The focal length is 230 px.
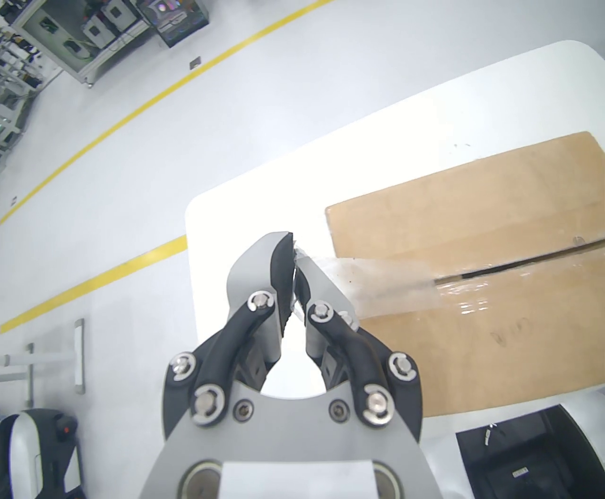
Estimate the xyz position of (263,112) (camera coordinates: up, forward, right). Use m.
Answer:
(0.896, 1.427, -0.201)

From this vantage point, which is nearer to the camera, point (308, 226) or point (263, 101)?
point (308, 226)

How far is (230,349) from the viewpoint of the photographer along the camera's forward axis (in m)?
0.076

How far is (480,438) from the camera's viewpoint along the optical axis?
0.559 m

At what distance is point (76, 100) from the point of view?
2.433 metres

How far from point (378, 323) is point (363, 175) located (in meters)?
0.324

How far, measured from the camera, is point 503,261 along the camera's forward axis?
0.208 meters

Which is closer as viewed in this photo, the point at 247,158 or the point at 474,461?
the point at 474,461

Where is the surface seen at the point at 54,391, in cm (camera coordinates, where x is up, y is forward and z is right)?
(-97.7, 140.7, -167.5)

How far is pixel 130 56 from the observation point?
2.241 meters

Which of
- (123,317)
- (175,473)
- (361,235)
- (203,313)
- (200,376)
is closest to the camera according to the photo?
(175,473)

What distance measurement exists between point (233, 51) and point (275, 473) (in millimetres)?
2344

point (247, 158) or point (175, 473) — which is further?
point (247, 158)

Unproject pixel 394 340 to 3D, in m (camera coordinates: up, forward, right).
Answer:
(-0.090, 0.224, 0.101)

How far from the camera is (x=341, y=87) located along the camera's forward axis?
128.6 centimetres

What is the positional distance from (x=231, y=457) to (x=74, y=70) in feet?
12.563

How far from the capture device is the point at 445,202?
239 millimetres

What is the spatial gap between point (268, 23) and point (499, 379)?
241.3 cm

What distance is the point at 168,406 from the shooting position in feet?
0.208

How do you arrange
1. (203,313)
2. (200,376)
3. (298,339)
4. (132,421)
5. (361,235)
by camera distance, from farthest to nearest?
(132,421)
(203,313)
(298,339)
(361,235)
(200,376)

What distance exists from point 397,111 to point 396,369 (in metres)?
0.542

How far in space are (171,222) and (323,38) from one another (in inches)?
62.04

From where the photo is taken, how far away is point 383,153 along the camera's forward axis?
45.2 cm
